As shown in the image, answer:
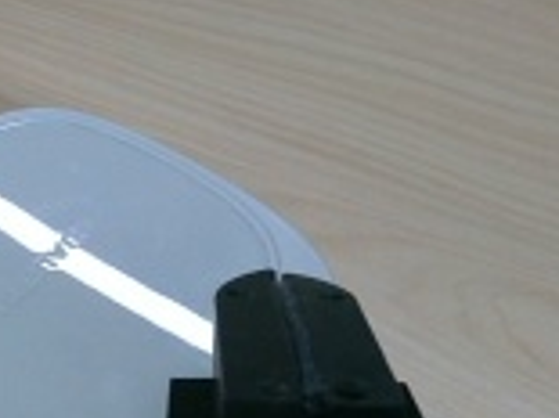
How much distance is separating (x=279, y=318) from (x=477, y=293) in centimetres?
18.6

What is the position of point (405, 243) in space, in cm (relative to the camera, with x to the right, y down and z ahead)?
(4.5, 1.3, 28.7)

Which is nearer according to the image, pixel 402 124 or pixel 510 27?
pixel 402 124

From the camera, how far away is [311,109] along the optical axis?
1.107 ft

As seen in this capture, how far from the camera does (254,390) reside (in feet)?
0.259

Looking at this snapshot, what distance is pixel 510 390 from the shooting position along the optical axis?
246 millimetres

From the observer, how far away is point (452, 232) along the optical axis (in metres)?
0.291

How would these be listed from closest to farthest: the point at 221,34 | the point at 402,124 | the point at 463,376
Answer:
the point at 463,376 → the point at 402,124 → the point at 221,34

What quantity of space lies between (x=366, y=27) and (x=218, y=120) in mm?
93

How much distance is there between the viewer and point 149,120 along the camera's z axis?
0.332 meters

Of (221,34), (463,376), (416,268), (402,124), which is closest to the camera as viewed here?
(463,376)

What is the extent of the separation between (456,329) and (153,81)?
0.174 meters

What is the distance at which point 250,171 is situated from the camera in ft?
1.023

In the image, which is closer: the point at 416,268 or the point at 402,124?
the point at 416,268

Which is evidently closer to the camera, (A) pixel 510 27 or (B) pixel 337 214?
(B) pixel 337 214

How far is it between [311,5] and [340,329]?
1.044ft

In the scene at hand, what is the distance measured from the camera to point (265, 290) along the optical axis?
4.50 inches

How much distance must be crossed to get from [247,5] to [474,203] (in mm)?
160

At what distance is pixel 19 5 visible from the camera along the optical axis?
0.392 m

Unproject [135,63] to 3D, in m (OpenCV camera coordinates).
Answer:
(-0.066, -0.066, 0.359)

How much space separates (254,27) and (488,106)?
115 millimetres

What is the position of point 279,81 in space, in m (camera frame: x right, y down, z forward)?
(-0.001, -0.055, 0.351)

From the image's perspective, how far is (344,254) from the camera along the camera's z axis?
0.284m
